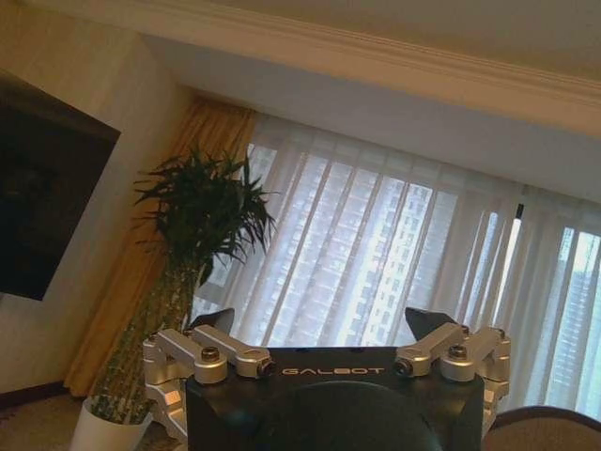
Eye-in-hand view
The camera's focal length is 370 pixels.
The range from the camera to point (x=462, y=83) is 1740 mm.
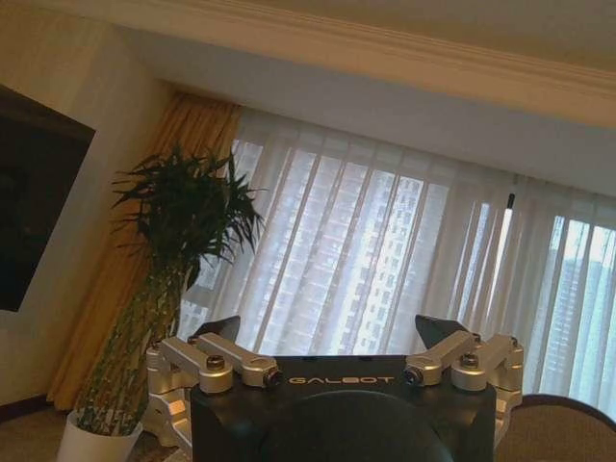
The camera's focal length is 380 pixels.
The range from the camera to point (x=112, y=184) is 2411 mm.
